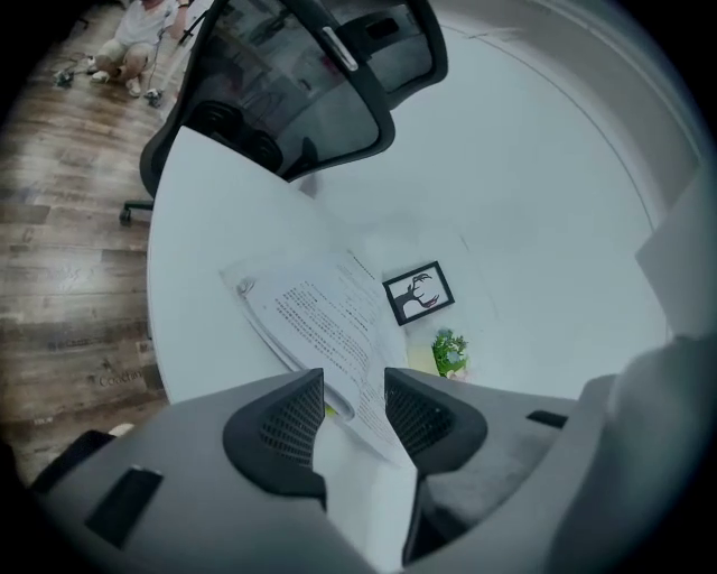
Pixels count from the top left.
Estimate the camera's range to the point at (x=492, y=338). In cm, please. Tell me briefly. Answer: Roughly 46.8 cm from the viewpoint.
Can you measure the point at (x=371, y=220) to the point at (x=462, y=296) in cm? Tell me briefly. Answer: Straight line: 42.9 cm.
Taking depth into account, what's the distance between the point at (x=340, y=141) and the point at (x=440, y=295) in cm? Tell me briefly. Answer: They're about 53.0 cm apart.
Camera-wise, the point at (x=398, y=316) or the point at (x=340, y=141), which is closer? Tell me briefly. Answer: The point at (x=340, y=141) is in front.
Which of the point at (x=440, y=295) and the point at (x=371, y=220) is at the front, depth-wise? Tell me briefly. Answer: The closer one is the point at (x=440, y=295).
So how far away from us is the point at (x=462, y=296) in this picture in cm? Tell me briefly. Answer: Estimated at 51.0 cm.
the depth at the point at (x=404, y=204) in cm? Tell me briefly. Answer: Somewhere near 57.7 cm.
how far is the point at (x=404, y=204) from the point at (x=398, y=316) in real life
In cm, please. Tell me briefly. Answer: About 40.6 cm, straight-line.
